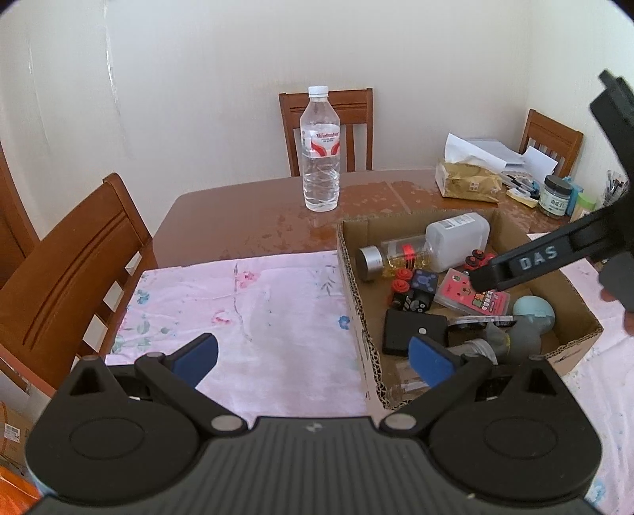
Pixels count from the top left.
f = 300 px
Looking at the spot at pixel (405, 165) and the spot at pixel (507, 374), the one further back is the spot at pixel (405, 165).
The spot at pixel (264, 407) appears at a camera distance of 24.8 cm.
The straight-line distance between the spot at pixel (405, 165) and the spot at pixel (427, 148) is 14.1 cm.
